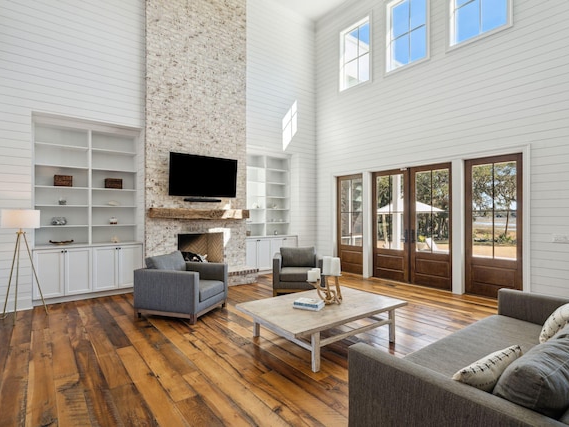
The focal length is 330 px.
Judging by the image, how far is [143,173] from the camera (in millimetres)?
5692

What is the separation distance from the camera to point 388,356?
1649 mm

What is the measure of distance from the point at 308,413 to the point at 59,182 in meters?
5.15

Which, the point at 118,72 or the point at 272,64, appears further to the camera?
the point at 272,64

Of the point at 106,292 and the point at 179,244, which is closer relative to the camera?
the point at 106,292

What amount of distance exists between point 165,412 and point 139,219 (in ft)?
13.9

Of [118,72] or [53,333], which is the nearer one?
[53,333]

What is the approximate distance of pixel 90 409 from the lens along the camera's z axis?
226 centimetres

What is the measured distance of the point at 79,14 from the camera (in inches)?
200

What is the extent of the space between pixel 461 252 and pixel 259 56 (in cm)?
575

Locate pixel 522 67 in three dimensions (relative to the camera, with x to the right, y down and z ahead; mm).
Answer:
(3487, -2137, 4783)

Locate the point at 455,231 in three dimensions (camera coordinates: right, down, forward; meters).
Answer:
(2.91, 0.31, 5.56)

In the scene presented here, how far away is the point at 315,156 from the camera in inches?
324

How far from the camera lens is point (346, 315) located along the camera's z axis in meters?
3.08

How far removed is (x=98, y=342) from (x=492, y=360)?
3.55m

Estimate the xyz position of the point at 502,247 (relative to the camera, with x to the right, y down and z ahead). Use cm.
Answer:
(340, 53, 509)

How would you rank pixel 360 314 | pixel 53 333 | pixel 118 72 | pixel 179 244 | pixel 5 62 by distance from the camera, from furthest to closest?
pixel 179 244 > pixel 118 72 > pixel 5 62 > pixel 53 333 > pixel 360 314

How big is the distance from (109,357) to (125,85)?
439 cm

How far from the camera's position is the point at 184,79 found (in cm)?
604

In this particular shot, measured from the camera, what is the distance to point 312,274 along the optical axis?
3.39 metres

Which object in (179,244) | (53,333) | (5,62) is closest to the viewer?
(53,333)

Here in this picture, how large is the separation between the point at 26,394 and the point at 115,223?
362cm

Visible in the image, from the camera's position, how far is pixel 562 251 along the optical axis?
4430 mm
